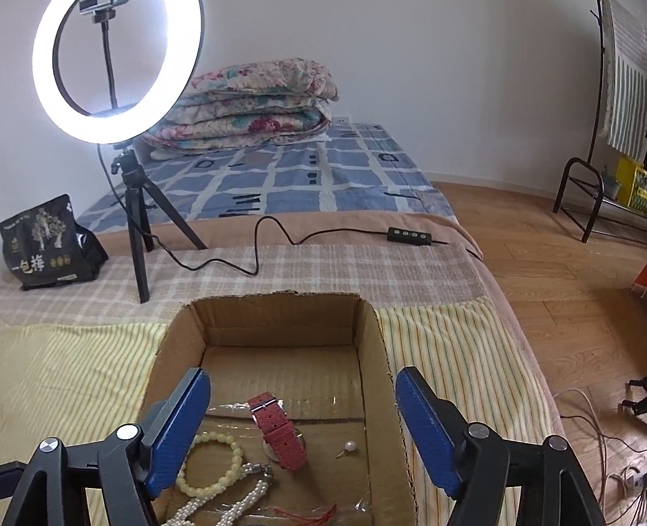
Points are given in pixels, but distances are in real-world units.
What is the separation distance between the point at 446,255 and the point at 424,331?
0.156m

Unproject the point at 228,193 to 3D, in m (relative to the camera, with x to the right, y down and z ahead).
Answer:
(-0.217, -0.166, 0.662)

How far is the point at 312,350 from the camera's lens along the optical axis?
0.275 m

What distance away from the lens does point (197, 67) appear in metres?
1.190

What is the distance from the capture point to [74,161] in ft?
2.071

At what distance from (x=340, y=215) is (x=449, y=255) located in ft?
0.644

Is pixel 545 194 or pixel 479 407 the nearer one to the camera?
pixel 479 407

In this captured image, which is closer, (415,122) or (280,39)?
(280,39)

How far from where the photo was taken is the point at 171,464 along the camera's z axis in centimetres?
6.5

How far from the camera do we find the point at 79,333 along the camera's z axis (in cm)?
28.9

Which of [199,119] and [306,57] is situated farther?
[306,57]

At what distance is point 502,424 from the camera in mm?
201

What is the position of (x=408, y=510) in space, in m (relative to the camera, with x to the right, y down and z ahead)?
(0.051, 0.134, 0.119)

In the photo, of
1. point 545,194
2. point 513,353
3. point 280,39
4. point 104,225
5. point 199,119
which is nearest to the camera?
point 513,353

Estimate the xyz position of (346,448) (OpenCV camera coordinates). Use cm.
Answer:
(2.0, 14.1, 19.7)

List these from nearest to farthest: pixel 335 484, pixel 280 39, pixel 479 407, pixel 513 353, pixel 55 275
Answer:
pixel 335 484 < pixel 479 407 < pixel 513 353 < pixel 55 275 < pixel 280 39

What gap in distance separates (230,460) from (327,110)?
3.394ft

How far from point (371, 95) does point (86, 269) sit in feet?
4.639

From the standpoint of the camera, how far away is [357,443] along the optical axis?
0.202 metres

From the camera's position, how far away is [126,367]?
254mm

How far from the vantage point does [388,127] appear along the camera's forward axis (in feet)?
4.649

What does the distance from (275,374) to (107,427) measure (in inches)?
6.99

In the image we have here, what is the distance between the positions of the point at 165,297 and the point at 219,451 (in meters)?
0.227
